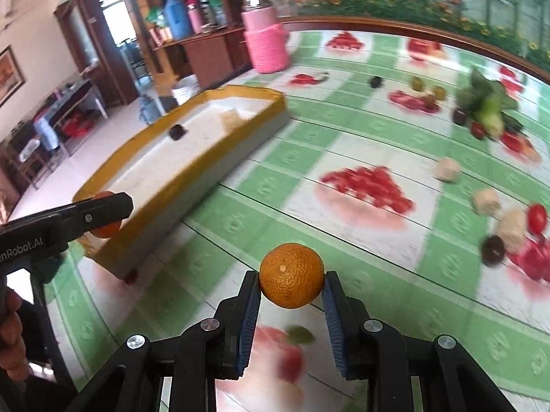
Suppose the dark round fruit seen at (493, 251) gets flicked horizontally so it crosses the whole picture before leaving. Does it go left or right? Left
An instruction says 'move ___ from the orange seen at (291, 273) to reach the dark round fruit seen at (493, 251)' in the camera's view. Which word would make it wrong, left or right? Left
